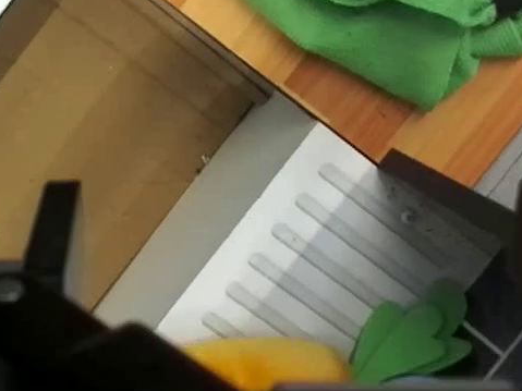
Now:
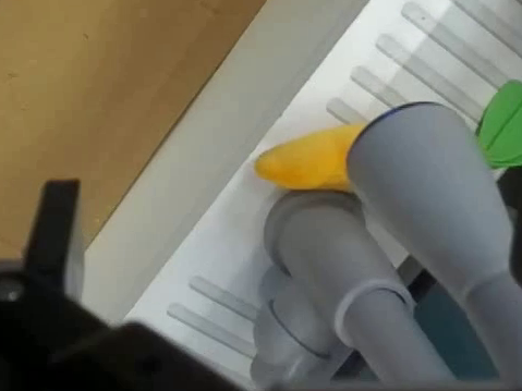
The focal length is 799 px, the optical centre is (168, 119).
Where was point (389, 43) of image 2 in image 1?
[262, 261]
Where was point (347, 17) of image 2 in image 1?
[222, 235]
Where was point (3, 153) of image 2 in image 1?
out of view
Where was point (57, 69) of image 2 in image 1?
out of view
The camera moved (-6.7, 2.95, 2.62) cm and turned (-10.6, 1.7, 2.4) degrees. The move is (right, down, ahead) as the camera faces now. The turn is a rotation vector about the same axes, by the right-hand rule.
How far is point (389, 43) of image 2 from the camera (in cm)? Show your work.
In image 1: (262, 261)
Lens distortion: small
With the camera's turn undone = (262, 261) rotated by (10.6, -1.7, -2.4) degrees = (239, 108)
Disparity in x = 239 − 389 = -150 px
Pixels from centre = 239 − 168 = 71 px
Depth = (focal length × move right − pixels from centre × move ahead) / disparity = (799 × (-6.7) − 71 × 2.62) / (-150) = (-5353.3 − 186.02) / (-150) = -5539.32 / (-150) = 36.9 cm
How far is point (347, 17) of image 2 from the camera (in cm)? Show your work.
In image 1: (222, 235)
Lens distortion: small
With the camera's turn undone = (222, 235) rotated by (10.6, -1.7, -2.4) degrees = (199, 84)
Disparity in x = 199 − 347 = -148 px
Pixels from centre = 199 − 168 = 31 px
Depth = (focal length × move right − pixels from centre × move ahead) / disparity = (799 × (-6.7) − 31 × 2.62) / (-148) = (-5353.3 − 81.22) / (-148) = -5434.52 / (-148) = 36.7 cm
